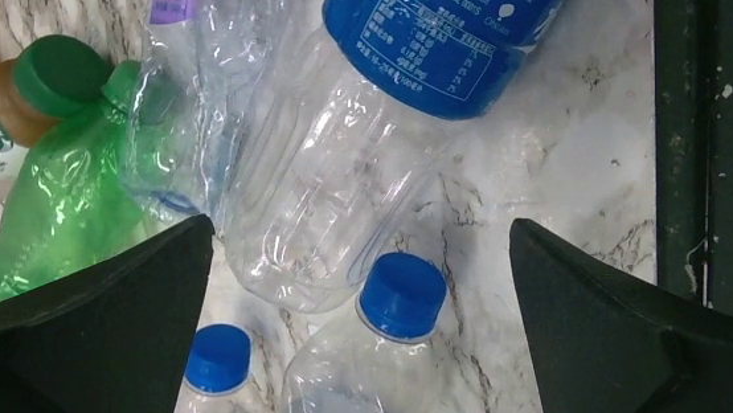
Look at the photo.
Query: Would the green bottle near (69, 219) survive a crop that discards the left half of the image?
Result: No
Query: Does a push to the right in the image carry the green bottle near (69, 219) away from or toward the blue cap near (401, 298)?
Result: Toward
